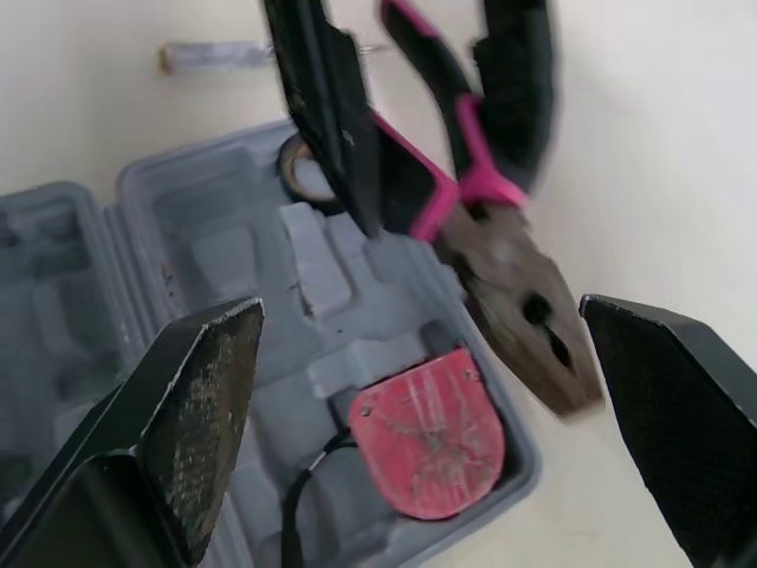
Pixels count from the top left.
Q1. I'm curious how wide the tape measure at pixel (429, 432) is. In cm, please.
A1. 5.8 centimetres

